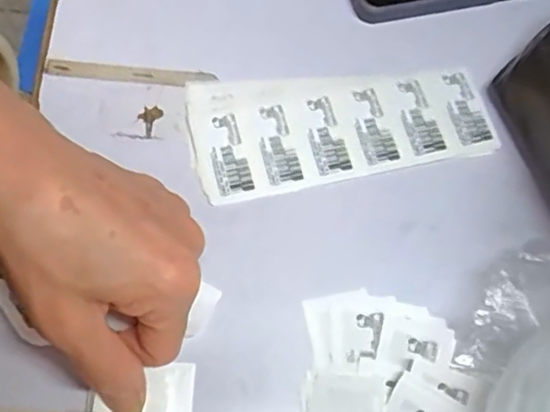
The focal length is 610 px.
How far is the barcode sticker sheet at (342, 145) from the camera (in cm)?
31.8
